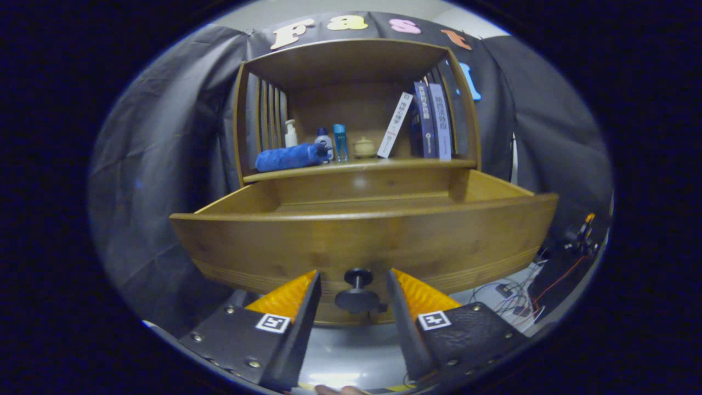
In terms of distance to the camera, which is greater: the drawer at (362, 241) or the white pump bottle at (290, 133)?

the white pump bottle

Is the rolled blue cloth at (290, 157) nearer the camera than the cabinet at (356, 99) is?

yep

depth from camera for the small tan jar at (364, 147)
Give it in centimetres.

54.7 centimetres

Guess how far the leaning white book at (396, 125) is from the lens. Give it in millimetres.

461 millimetres

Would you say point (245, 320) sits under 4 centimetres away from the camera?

nope

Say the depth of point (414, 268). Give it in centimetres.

15.1 centimetres

